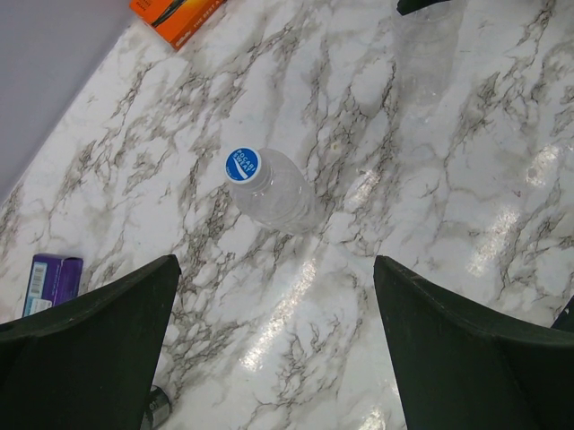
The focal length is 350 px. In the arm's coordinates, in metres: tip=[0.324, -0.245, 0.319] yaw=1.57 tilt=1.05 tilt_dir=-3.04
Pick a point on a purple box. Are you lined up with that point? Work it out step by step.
Purple box: pixel (55, 273)
Spot straight below the gripper: (327, 274)
Offset right in the picture ~ -0.360 m
Offset up in the picture ~ 0.001 m
Picture right, in the arm's axes = (cos(yaw), sin(yaw)) = (cos(1.57), sin(1.57)) = (0.001, 1.000)
Picture up, in the arm's axes = (-sin(yaw), cos(yaw)) = (-1.000, 0.001)
Move = offset right * picture right + offset up * picture up = -0.360 * (0.001, 1.000) + 0.001 * (-1.000, 0.001) = (-0.001, -0.360) m
Goal = tip + move = (0.324, -0.245) + (-0.001, -0.360) = (0.323, -0.605) m
Length of the move = sqrt((-0.001)**2 + (-0.360)**2) = 0.360 m
Lined up (within 0.02 m)? 0.360 >= 0.02, so no
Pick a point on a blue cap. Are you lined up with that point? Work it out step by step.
Blue cap: pixel (244, 161)
Spot straight below the gripper: (327, 274)
Offset right in the picture ~ -0.041 m
Offset up in the picture ~ 0.076 m
Picture right, in the arm's axes = (cos(yaw), sin(yaw)) = (cos(1.57), sin(1.57)) = (0.001, 1.000)
Picture up, in the arm's axes = (-sin(yaw), cos(yaw)) = (-1.000, 0.001)
Move = offset right * picture right + offset up * picture up = -0.041 * (0.001, 1.000) + 0.076 * (-1.000, 0.001) = (-0.076, -0.041) m
Goal = tip + move = (0.324, -0.245) + (-0.076, -0.041) = (0.248, -0.286) m
Length of the move = sqrt((-0.076)**2 + (-0.041)**2) = 0.086 m
Lined up (within 0.02 m)? 0.086 >= 0.02, so no
